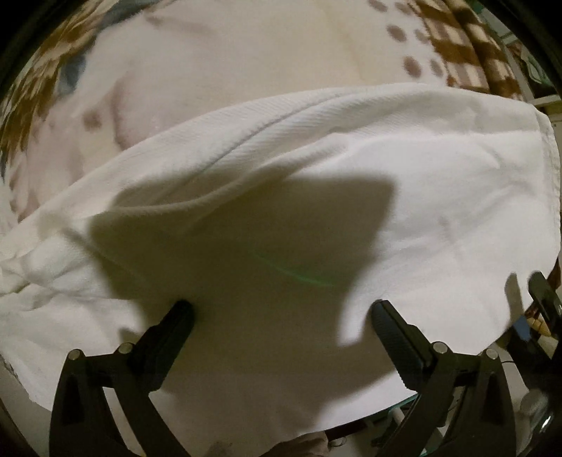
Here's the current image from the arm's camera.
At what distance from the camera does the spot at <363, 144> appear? Roughly 8.9 cm
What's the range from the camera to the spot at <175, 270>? Roughly 9.5 cm
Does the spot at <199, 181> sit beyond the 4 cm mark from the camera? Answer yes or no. Yes
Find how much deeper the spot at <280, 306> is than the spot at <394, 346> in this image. Roughly 2.5 cm
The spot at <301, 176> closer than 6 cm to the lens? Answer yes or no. No
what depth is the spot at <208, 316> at Roughly 10.2 cm
